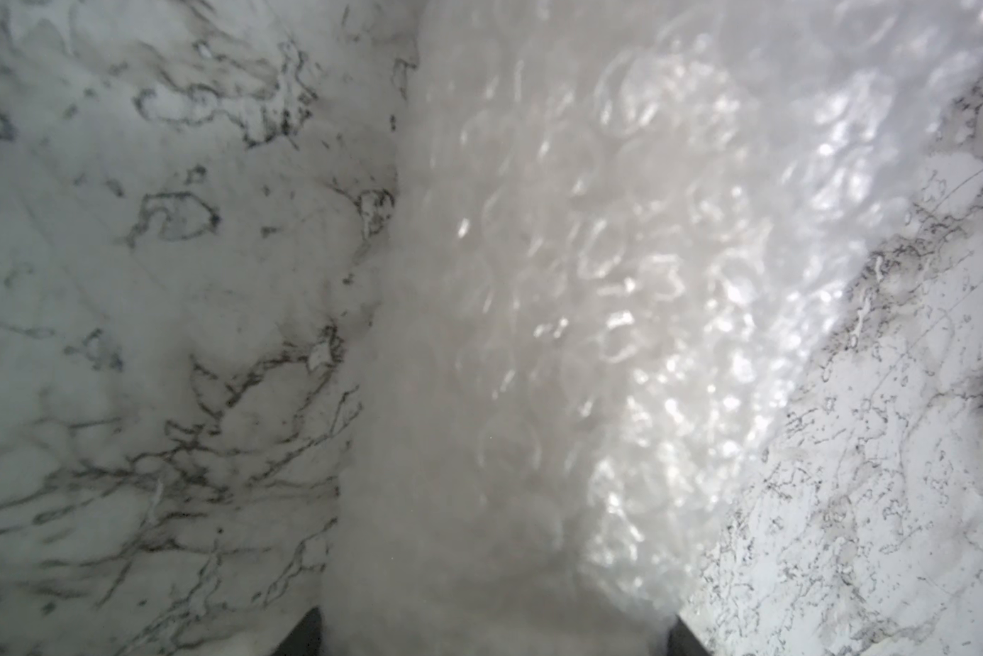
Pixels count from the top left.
> Could you tell me the side and height adjustment to line the gripper up with the bubble wrap at (678, 96)?
It needs 2.4 centimetres to the right and 8.8 centimetres up.
> Tell me how far into the scene the bubble wrap at (678, 96) sits, measured from the camera.
Roughly 5.6 centimetres.
